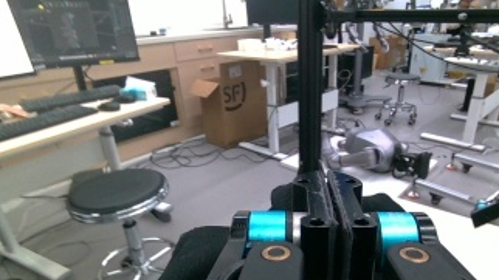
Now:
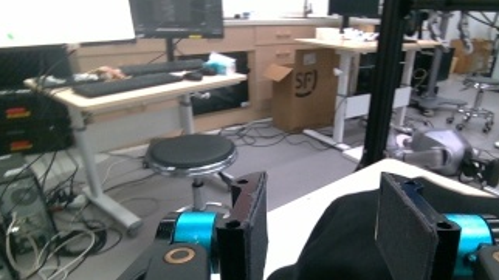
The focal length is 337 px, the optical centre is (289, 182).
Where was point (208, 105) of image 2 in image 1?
[134, 130]
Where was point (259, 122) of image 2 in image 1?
[192, 140]
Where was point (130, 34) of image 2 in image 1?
[28, 68]
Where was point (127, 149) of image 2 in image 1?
[46, 188]
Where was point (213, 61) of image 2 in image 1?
[130, 86]
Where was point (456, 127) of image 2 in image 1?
[384, 123]
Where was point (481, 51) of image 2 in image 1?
[397, 47]
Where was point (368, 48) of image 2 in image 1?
[291, 58]
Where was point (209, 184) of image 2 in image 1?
[145, 219]
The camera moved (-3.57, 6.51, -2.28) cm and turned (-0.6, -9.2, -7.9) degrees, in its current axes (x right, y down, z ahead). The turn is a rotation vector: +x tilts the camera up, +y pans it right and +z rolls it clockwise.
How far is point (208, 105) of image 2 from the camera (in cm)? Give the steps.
Match in image 1: (134, 130)
Lens distortion: small
Corrected for the turn = (134, 130) rotated by (0.6, 9.2, 7.9) degrees = (203, 113)
Disparity in y = 113 - 105 = 8 px, too small to triangulate
Depth by eye ≈ 273.1 cm
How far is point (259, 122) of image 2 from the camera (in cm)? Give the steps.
Match in image 1: (192, 140)
Lens distortion: small
Corrected for the turn = (192, 140) rotated by (0.6, 9.2, 7.9) degrees = (255, 129)
Disparity in y = 129 - 122 = 7 px, too small to triangulate
Depth by eye ≈ 301.7 cm
